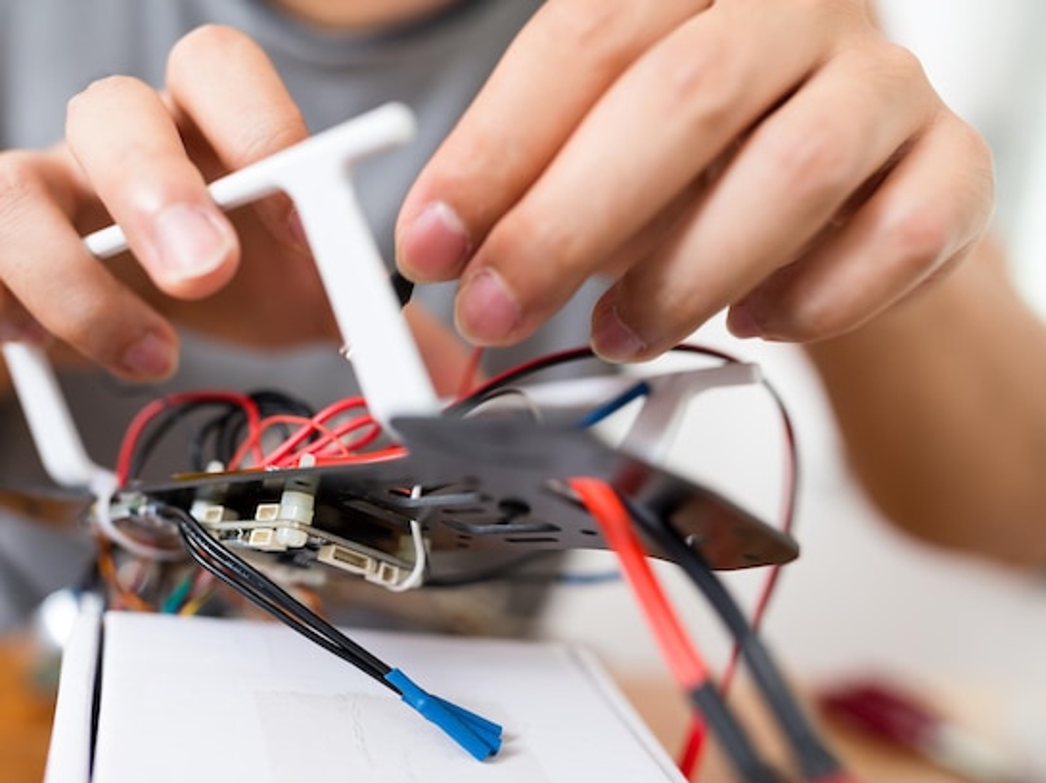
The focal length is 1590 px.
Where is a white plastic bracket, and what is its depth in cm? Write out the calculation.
Pixel: (330, 253)
Endpoints: (23, 406), (414, 127)
Span in pixels = √((414 − 23)² + (406 − 127)²) = 480 px
Real span ≈ 10.0 cm
Depth = focal length × real span ÷ span in pixels = 1590 × 10.0 ÷ 480 = 33.1 cm
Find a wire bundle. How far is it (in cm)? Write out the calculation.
Pixel: (330, 634)
Endpoints: (150, 508), (495, 753)
Span in pixels = √((495 − 150)² + (753 − 508)²) = 423 px
Real span ≈ 9.8 cm
Depth = focal length × real span ÷ span in pixels = 1590 × 9.8 ÷ 423 = 36.8 cm
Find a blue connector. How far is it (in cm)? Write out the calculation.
Pixel: (449, 716)
Endpoints: (386, 674), (499, 749)
Span in pixels = √((499 − 386)² + (749 − 674)²) = 136 px
Real span ≈ 3.1 cm
Depth = focal length × real span ÷ span in pixels = 1590 × 3.1 ÷ 136 = 36.2 cm
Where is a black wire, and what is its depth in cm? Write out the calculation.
Pixel: (746, 642)
Endpoints: (625, 498), (832, 774)
Span in pixels = √((832 − 625)² + (774 − 498)²) = 345 px
Real span ≈ 6.3 cm
Depth = focal length × real span ÷ span in pixels = 1590 × 6.3 ÷ 345 = 29.0 cm
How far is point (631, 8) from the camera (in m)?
0.371
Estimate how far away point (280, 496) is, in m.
0.362
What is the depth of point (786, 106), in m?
0.356
